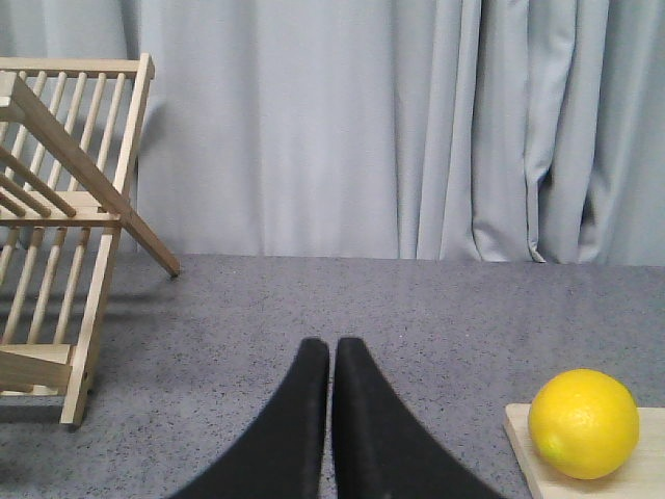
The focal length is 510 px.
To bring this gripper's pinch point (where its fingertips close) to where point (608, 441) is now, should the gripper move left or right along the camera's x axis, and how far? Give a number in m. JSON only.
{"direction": "right", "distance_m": 0.175}

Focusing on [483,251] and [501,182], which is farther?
[483,251]

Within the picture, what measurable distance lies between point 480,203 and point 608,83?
0.21 m

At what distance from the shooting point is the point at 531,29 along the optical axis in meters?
0.62

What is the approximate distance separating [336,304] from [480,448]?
0.816ft

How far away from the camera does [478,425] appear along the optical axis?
0.43m

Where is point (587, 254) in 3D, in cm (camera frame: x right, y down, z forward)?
(35.9, 3.6, 72.9)

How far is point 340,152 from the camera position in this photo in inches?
26.79

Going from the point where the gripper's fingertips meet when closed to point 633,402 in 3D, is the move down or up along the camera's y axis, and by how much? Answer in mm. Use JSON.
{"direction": "down", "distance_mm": 86}

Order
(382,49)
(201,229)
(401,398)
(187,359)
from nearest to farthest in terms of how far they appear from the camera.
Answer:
(401,398) < (187,359) < (382,49) < (201,229)

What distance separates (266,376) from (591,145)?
49.3 centimetres

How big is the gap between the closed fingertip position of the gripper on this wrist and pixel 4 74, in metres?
0.30

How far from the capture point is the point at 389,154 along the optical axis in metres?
0.69

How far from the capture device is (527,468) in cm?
37.1

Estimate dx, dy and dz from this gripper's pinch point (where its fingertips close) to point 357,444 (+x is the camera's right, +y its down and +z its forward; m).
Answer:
(0.004, -0.001, -0.039)

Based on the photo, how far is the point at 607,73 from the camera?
649 millimetres

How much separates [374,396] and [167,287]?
59.8 centimetres

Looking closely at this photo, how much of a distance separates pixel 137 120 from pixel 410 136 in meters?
0.34

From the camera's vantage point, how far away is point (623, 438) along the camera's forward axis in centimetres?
33.3

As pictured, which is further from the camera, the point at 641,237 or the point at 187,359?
the point at 641,237

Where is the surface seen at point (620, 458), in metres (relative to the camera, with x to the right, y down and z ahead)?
(0.186, 0.149, 0.333)

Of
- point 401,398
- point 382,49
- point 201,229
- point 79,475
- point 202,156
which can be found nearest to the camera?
point 79,475

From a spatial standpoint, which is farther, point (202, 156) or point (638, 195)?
point (638, 195)

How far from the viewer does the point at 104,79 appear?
22.73 inches

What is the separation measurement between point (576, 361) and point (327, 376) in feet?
1.62

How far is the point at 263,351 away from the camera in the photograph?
52.0 cm

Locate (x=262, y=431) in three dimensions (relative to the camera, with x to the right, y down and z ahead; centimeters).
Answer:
(-1.1, 3.0, 7.7)
